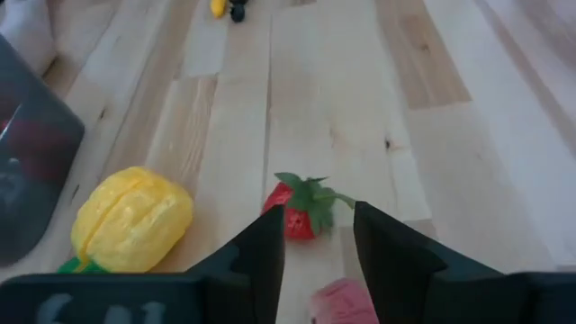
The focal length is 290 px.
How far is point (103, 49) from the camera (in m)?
0.311
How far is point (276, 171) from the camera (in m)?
0.178
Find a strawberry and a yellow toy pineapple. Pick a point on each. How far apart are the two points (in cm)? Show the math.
Strawberry: pixel (307, 198), depth ≈ 14.5 cm
Yellow toy pineapple: pixel (132, 221), depth ≈ 13.2 cm
Offset in the image plane ≈ 8.1 cm
Depth offset = 14.5 - 13.2 = 1.3 cm
Straight-line distance = sqrt(offset in the image plane^2 + depth offset^2) = sqrt(8.1^2 + 1.3^2) = 8.2 cm
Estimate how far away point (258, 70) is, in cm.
23.7
